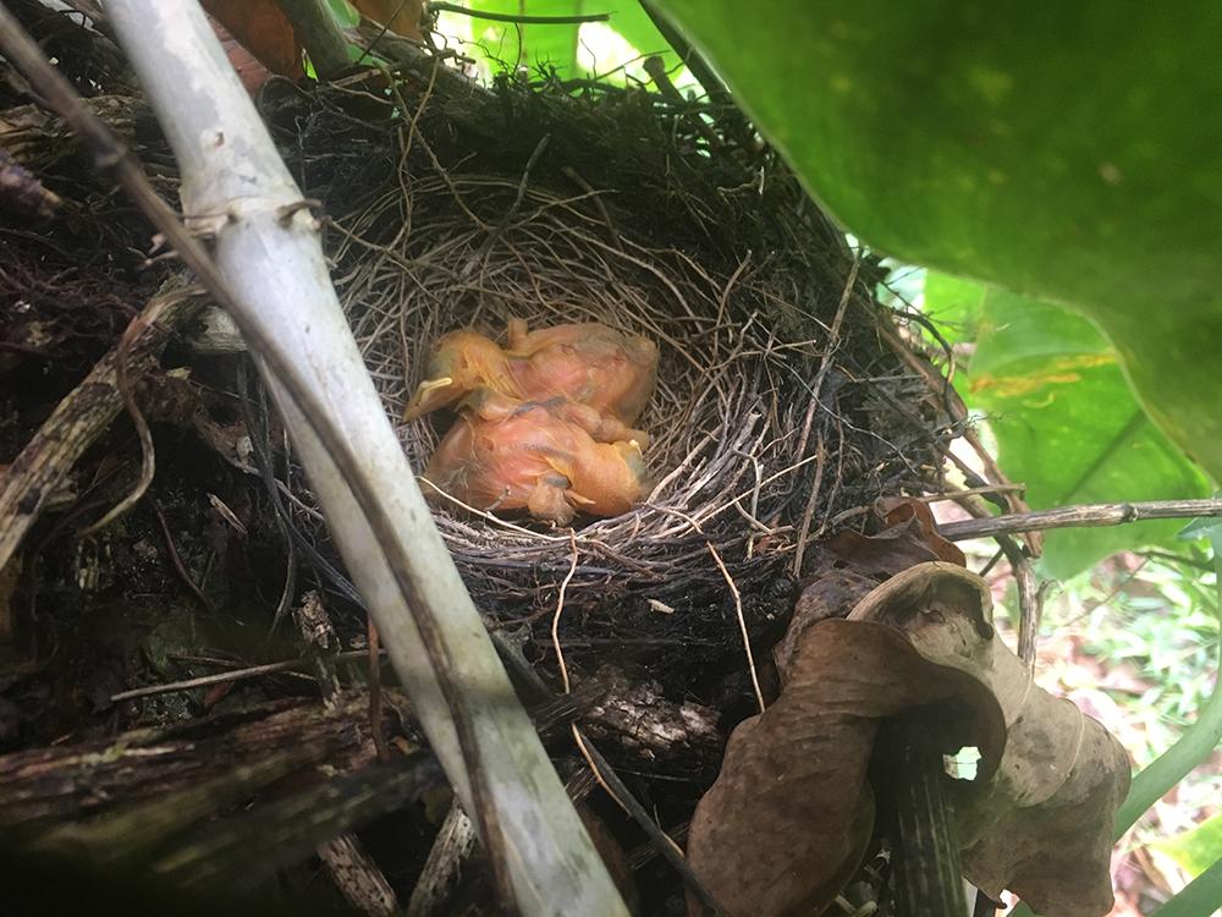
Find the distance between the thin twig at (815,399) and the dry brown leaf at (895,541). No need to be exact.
48 mm or so.
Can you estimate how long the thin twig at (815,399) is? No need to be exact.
It comes to about 76 mm.
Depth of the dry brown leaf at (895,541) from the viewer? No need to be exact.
It's roughly 207 mm from the lens.
